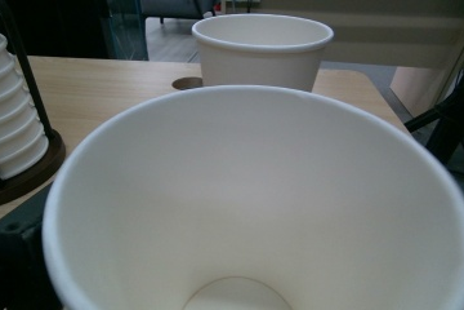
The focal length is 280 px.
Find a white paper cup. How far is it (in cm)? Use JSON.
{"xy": [259, 48], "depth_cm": 14.7}
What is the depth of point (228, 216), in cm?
12.2
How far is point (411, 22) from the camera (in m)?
1.352
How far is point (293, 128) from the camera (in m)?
0.103
